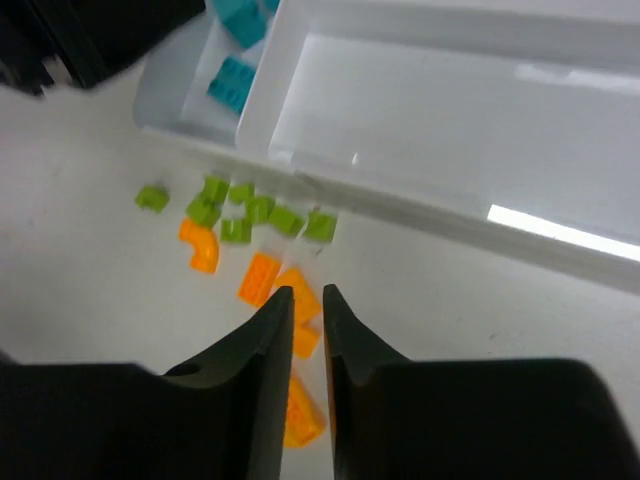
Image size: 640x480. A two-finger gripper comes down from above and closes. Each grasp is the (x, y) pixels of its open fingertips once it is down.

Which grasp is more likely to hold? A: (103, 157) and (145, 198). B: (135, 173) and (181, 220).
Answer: B

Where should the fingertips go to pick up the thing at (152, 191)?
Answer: [[141, 185], [170, 212]]

